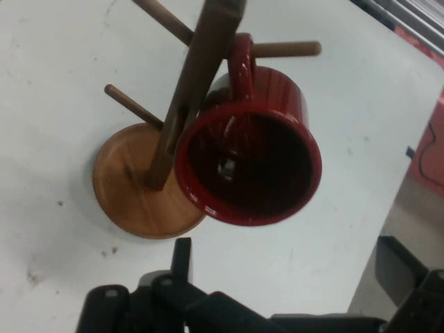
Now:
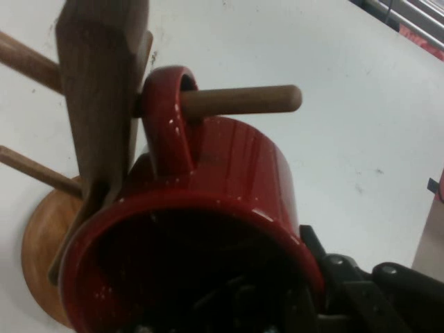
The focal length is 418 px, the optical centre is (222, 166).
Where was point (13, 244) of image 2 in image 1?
[84, 172]
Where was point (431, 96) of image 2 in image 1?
[414, 83]
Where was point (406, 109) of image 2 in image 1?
[393, 93]
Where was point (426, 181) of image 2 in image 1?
[404, 148]
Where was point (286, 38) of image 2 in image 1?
[297, 29]
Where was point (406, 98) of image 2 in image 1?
[394, 84]
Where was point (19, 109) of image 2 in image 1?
[87, 73]
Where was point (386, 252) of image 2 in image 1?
[369, 203]
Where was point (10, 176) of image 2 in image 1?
[80, 122]
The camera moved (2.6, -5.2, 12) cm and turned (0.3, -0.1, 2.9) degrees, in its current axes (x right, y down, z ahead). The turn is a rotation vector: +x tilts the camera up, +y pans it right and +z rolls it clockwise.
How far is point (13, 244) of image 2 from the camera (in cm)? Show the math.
Match in image 1: (84, 172)
Lens distortion: small
With the camera's turn undone = (84, 172) rotated by (-0.3, 0.1, -2.9) degrees = (85, 181)
Disparity in x = 85 − 13 = 72 px
Pixels from centre = 85 − 222 = -137 px
Depth = (focal length × move right − pixels from centre × move ahead) / disparity = (418 × 2.6 − (-137) × 12) / 72 = (1086.8 − (-1644)) / 72 = 2730.8 / 72 = 37.9 cm
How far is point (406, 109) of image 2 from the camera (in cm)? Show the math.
Match in image 1: (393, 93)
Lens distortion: small
With the camera's turn undone = (393, 93) rotated by (-0.3, 0.1, -2.9) degrees = (390, 87)
Disparity in y = 87 − 109 = -22 px
Pixels from centre = 87 − 166 = -79 px
Depth = (focal length × move down − pixels from centre × move ahead) / disparity = (418 × (-5.2) − (-79) × 12) / (-22) = (-2173.6 − (-948)) / (-22) = -1225.6 / (-22) = 55.7 cm
